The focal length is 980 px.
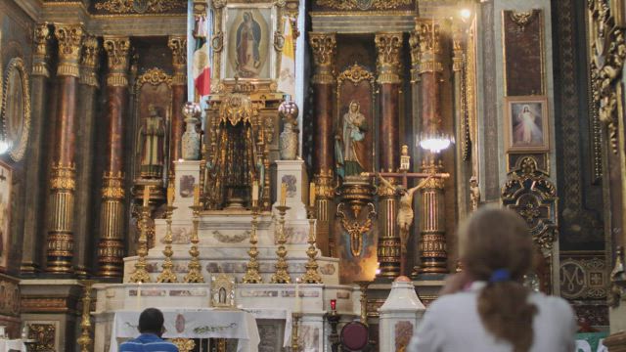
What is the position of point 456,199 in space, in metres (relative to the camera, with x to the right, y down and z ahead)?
(3.33, 0.56, 22.73)

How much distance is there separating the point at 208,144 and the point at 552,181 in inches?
373

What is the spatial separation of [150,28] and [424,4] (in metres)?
6.88

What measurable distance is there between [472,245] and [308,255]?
626 inches

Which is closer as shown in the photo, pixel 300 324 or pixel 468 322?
pixel 468 322

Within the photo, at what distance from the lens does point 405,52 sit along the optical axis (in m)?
24.8

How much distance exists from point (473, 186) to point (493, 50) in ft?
7.47

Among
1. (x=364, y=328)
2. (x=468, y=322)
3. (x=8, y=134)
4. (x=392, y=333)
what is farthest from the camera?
(x=8, y=134)

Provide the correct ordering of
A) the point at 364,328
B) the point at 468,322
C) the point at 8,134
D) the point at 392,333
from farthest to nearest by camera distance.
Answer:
the point at 8,134 > the point at 364,328 > the point at 392,333 > the point at 468,322

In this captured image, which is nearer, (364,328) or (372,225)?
(364,328)

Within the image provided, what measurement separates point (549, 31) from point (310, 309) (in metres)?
6.81

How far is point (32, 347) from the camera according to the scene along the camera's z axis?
2139 cm

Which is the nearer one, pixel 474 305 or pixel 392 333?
pixel 474 305

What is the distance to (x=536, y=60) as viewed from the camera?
1533 centimetres

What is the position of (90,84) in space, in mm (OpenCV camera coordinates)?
(-5516, -2267, 24250)

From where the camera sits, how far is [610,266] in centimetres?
879

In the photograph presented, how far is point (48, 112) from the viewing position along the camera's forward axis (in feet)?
78.0

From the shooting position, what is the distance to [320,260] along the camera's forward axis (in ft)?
65.3

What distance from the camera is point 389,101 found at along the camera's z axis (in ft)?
78.1

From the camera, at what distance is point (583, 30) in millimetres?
16422

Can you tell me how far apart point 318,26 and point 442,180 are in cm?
497

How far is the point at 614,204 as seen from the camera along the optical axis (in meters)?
8.59

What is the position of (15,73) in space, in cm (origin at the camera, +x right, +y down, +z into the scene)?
(-677, -232, 2225)
